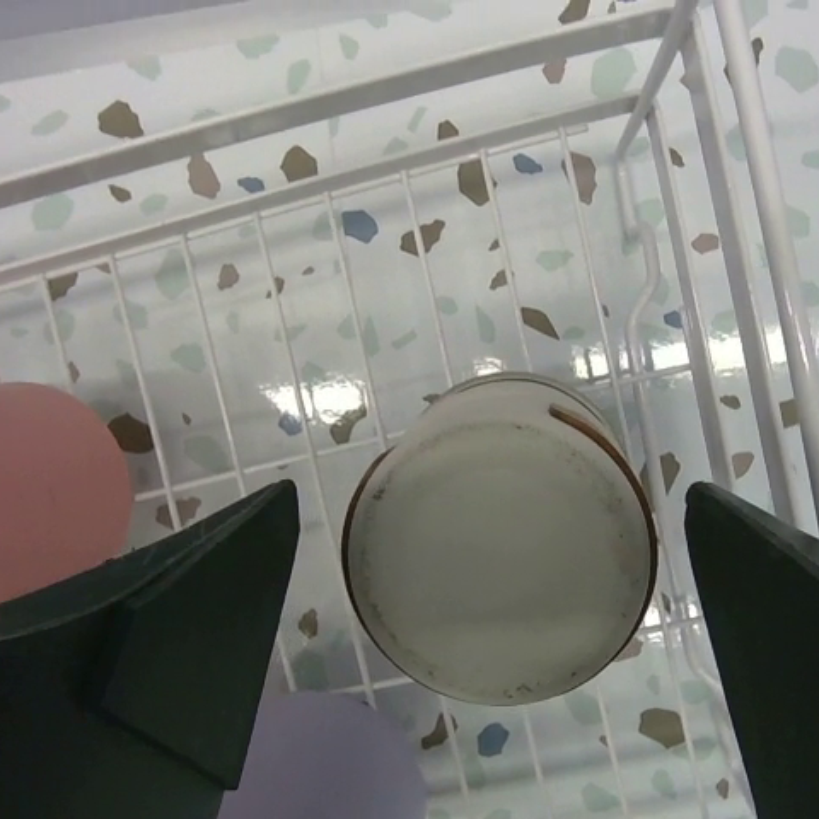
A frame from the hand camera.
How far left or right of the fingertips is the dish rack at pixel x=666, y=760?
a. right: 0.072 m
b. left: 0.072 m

a.

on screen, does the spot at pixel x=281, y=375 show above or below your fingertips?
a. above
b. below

a.

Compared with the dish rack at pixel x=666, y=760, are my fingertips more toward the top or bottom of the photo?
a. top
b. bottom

a.

